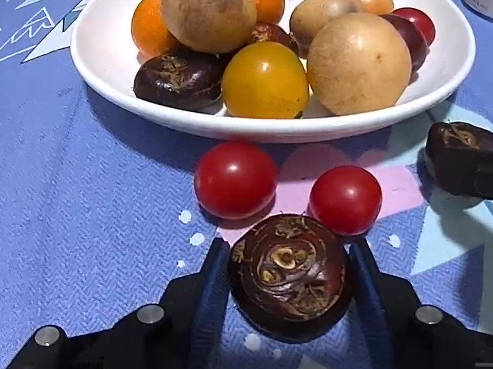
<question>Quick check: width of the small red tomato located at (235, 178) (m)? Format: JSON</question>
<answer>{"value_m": 0.030}</answer>
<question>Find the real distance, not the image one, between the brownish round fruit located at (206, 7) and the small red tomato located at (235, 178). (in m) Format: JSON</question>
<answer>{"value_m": 0.071}</answer>
